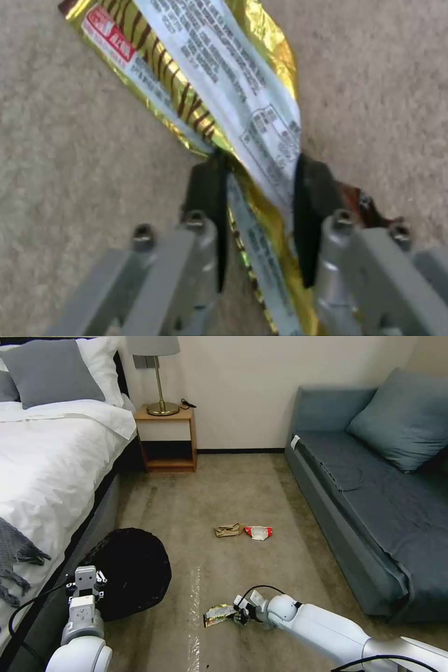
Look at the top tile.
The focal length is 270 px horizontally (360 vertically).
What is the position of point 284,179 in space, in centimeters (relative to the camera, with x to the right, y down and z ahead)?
(2.9, 0.4, 12.6)

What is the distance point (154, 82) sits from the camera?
5.36 inches

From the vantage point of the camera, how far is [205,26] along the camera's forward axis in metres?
0.133

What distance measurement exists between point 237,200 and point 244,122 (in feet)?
0.096

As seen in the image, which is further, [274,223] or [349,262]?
[274,223]

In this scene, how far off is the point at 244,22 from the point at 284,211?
74 mm

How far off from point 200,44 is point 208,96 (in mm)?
21

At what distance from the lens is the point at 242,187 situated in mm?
131

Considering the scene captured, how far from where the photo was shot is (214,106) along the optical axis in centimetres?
12.9

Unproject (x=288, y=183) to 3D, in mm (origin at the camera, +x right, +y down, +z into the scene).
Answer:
(31, 6, 126)

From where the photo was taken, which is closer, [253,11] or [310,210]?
[310,210]

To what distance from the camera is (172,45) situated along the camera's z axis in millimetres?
131

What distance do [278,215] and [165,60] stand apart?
7.9 centimetres

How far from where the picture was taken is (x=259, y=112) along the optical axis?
0.417 ft

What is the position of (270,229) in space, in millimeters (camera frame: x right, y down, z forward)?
(23, 22, 128)

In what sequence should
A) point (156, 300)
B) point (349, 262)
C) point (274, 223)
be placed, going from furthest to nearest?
1. point (274, 223)
2. point (349, 262)
3. point (156, 300)

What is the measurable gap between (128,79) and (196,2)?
0.046 meters

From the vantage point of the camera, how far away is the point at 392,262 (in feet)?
0.215

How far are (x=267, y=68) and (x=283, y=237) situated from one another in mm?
62

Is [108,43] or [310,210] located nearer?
[310,210]

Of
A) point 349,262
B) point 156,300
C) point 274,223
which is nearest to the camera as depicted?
point 156,300

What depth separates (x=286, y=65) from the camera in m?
0.131

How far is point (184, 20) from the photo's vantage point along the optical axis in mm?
134
